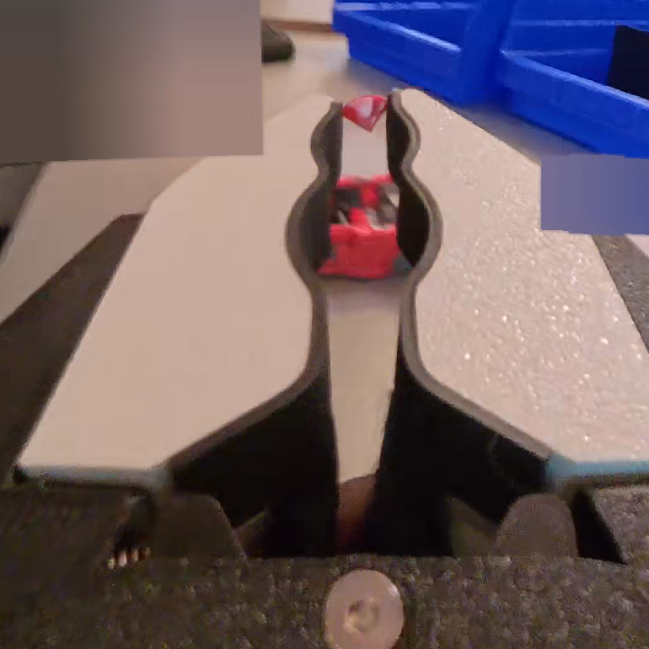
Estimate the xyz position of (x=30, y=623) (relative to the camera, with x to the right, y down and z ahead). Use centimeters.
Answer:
(-2.1, 2.0, 5.9)

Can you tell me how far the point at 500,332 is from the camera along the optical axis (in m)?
0.079

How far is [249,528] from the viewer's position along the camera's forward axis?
22.0 centimetres

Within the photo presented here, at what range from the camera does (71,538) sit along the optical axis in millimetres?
67

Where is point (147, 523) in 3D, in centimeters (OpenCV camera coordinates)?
(-1.6, 1.6, 7.0)

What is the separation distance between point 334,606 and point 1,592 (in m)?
0.027

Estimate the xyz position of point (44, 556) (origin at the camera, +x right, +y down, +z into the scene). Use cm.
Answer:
(-2.3, 1.7, 6.6)

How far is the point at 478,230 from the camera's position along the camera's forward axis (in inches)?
3.58

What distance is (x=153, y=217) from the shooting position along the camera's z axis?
0.313 feet

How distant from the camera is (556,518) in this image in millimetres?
65

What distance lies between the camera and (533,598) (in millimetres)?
58

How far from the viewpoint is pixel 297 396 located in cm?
7.5

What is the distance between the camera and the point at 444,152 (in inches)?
4.08
